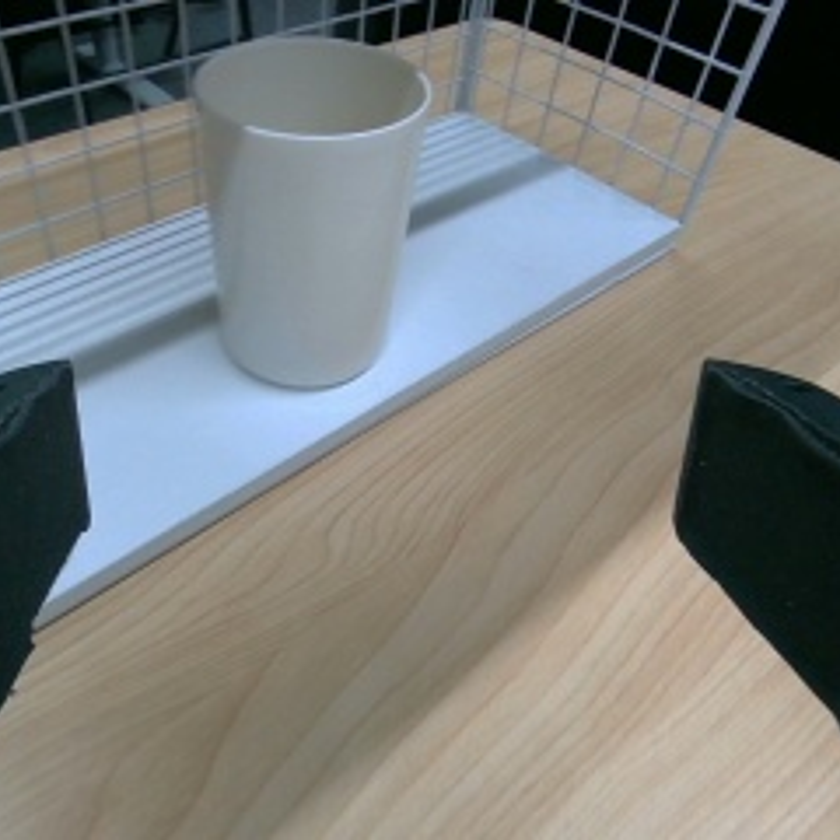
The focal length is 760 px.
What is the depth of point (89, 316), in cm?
31.0
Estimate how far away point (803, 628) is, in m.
0.08
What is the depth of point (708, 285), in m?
0.37
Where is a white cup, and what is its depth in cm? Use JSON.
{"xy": [309, 103], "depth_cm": 26.5}
